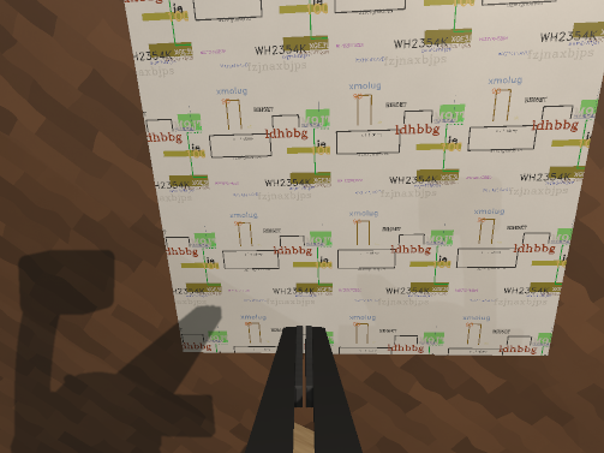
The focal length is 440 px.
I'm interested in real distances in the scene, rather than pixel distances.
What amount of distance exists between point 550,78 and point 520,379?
0.166 m

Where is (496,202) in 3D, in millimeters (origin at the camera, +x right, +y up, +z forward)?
(96, 12, 218)

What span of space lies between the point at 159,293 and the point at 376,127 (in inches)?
5.92

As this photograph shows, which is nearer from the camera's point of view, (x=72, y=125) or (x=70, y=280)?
(x=72, y=125)

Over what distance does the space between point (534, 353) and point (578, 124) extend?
0.127m

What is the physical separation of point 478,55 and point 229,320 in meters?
0.186

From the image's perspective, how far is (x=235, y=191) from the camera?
0.738 ft

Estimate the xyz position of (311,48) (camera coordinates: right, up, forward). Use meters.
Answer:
(0.004, 0.080, 0.197)

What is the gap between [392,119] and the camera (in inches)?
8.13

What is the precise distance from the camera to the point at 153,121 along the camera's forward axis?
214mm

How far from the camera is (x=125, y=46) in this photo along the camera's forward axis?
20.3cm

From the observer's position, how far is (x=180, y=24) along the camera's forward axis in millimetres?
197

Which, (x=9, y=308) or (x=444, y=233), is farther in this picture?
(x=9, y=308)

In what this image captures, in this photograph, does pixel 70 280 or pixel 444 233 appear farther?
pixel 70 280

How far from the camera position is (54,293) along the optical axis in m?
0.256

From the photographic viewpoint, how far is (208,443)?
291mm

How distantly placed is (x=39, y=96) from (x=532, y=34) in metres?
0.229

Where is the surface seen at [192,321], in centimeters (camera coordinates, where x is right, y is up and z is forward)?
(-6.4, -5.5, 25.6)

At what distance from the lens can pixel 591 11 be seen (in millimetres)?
185

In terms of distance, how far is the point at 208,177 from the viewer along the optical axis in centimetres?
22.3

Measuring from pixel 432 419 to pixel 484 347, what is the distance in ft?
0.195

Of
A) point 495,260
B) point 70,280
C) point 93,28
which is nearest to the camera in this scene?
point 93,28

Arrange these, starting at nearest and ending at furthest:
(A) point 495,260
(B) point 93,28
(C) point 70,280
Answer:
(B) point 93,28
(A) point 495,260
(C) point 70,280
